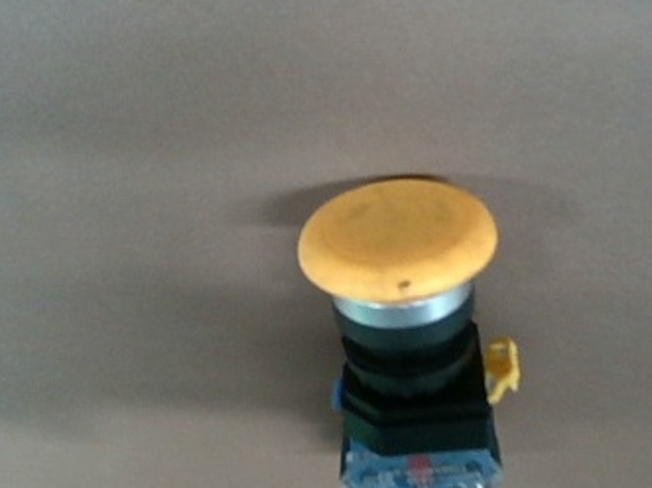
How far off is the spot at pixel (x=373, y=162) from whoever took this picture?

The camera is 0.161 m from the spot at pixel (x=373, y=162).

How much further from the camera does the spot at pixel (x=48, y=487) appear to be than the spot at pixel (x=394, y=205)?

About 0.065 m.

Now find how far the spot at pixel (x=394, y=205) is from the spot at pixel (x=428, y=174).

Somewhere around 0.015 m.

What distance is the spot at pixel (x=408, y=341) from the camera at?

The camera is 0.148 m from the spot at pixel (x=408, y=341).

How far does the spot at pixel (x=428, y=174) lie from the point of view of this shot?

About 0.162 m.

Determine the distance from the spot at pixel (x=373, y=162) to the spot at pixel (x=422, y=339).

Somewhere around 0.039 m.

Depth of the spot at pixel (x=205, y=85) from the viewer?

Around 0.156 m.

